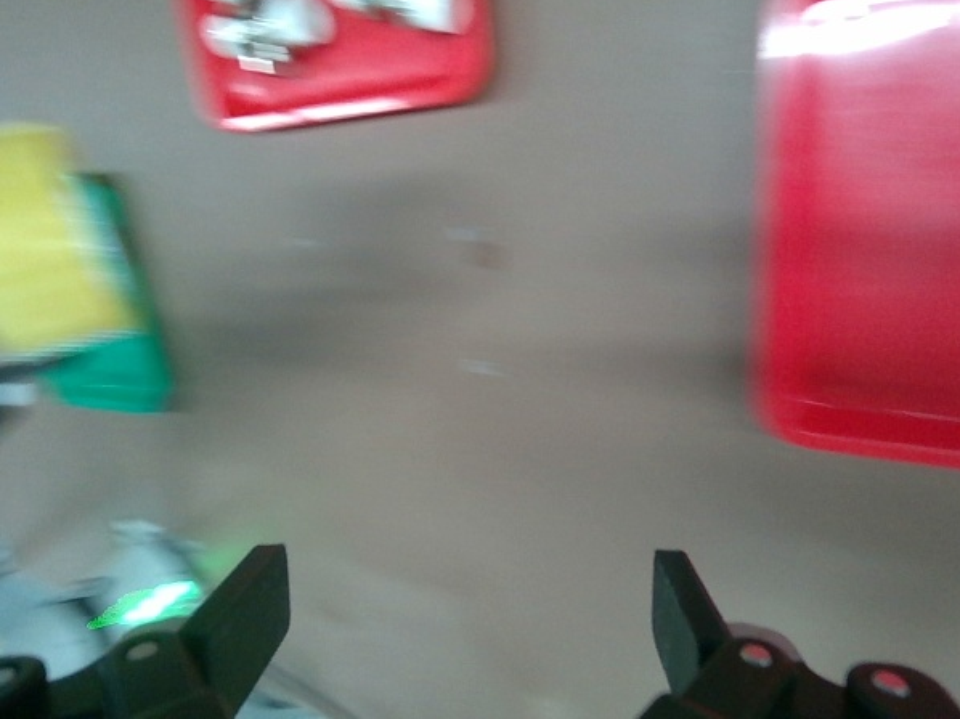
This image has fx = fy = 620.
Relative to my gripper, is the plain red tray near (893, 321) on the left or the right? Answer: To reach the plain red tray near (893, 321), the hand has to go right.
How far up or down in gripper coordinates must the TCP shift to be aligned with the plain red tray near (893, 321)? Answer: In the gripper's own frame, the vertical correction needed to align with the plain red tray near (893, 321) is 0.038 metres up.
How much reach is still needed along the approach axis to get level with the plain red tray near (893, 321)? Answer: The axial distance from the jaws to the plain red tray near (893, 321) is 0.276 metres.
